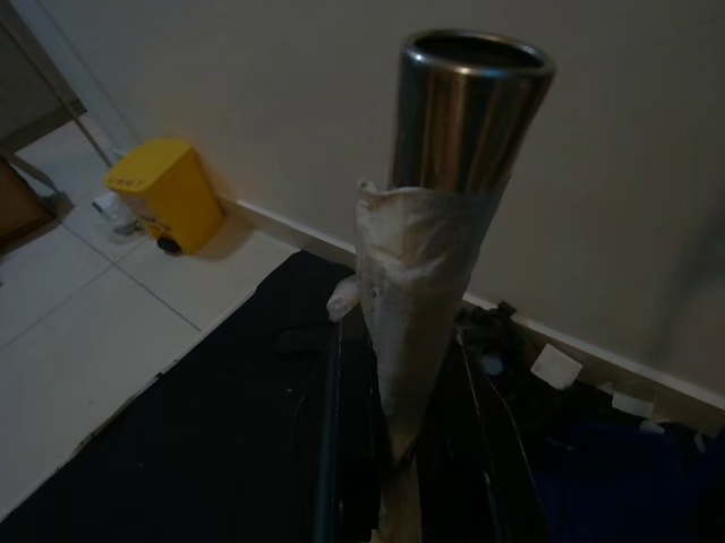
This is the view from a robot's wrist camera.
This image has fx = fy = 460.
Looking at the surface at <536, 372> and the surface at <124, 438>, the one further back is the surface at <124, 438>.
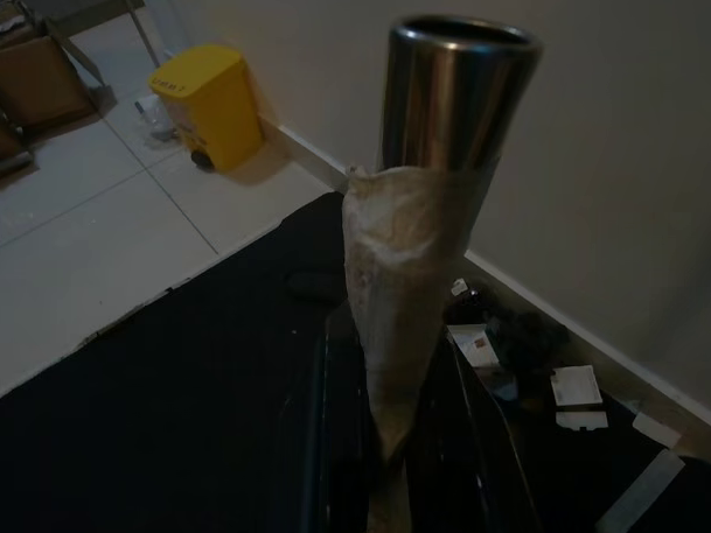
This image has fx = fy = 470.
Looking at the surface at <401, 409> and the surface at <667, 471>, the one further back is the surface at <667, 471>.
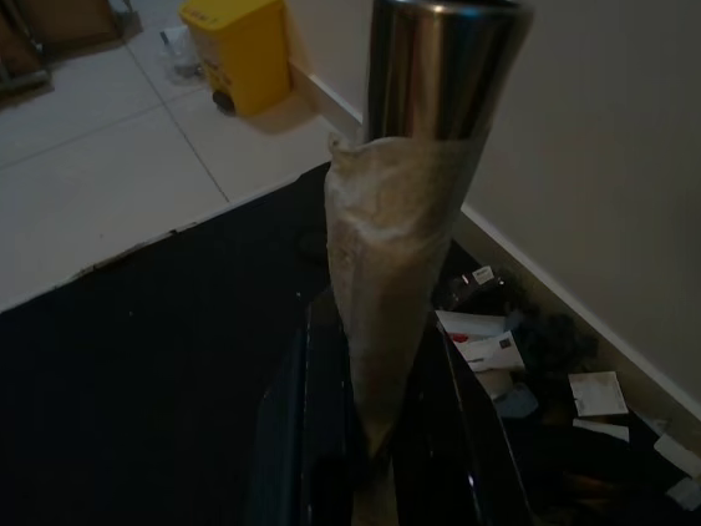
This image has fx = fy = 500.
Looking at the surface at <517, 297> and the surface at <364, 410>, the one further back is the surface at <517, 297>.
